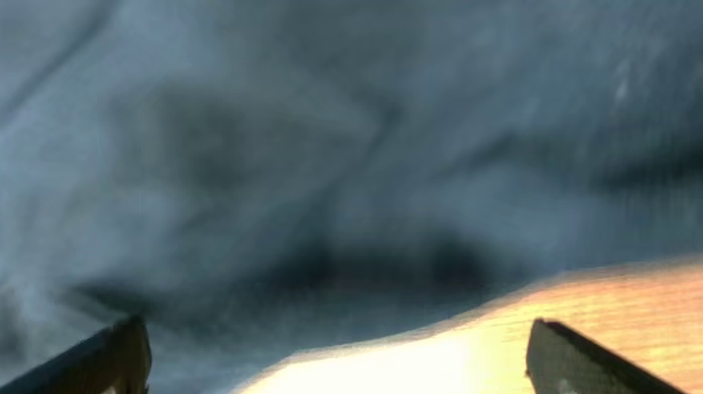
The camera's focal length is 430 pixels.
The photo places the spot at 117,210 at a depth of 143 mm.
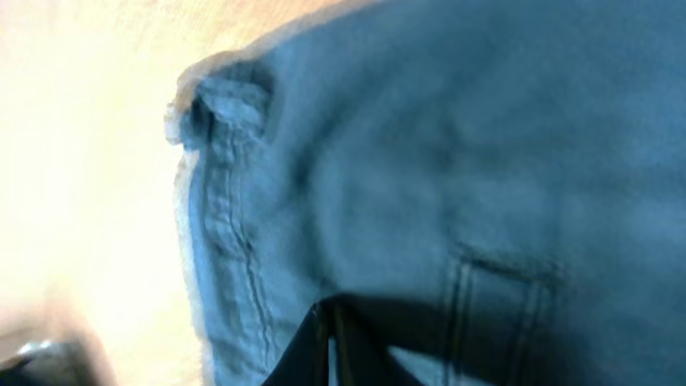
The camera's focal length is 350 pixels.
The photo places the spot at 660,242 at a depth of 57 mm.
